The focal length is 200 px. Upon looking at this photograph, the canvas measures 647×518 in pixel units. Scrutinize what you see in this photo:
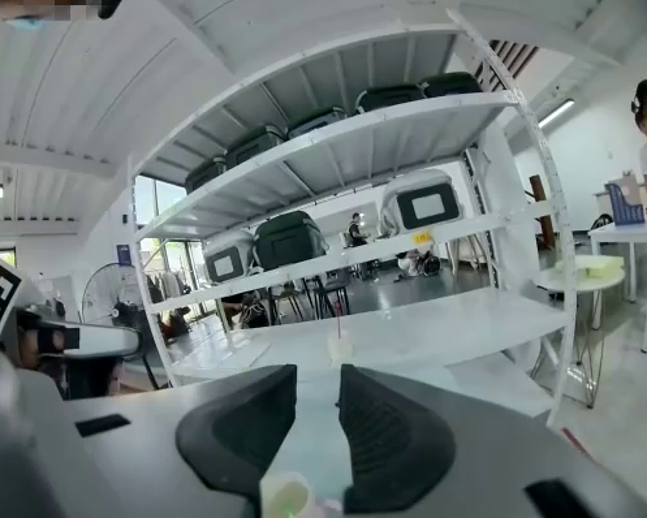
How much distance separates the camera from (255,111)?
2.898 ft

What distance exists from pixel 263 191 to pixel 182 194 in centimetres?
501.0

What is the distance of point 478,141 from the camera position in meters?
0.852

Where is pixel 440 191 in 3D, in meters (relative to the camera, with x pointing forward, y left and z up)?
(0.699, -0.463, 0.270)

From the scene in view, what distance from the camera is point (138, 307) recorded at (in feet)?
9.309

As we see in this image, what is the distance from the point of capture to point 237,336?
4.032ft

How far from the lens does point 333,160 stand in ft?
2.698

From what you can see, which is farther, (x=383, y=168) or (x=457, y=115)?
(x=383, y=168)

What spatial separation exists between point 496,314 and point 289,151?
3.506 ft

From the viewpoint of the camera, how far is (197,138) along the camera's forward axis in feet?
3.003

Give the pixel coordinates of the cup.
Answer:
(284,504)

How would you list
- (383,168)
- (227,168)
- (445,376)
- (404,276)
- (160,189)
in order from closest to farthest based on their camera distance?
(445,376), (227,168), (383,168), (404,276), (160,189)

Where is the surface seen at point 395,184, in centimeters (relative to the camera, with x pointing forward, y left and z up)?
(73.9, -28.4, 30.0)

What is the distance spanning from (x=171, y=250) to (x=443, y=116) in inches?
230.68

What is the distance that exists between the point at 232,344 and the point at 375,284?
10.549 ft

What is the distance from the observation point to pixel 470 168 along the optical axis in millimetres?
992

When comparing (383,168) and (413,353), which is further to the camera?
(383,168)

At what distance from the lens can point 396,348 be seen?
2.223 ft
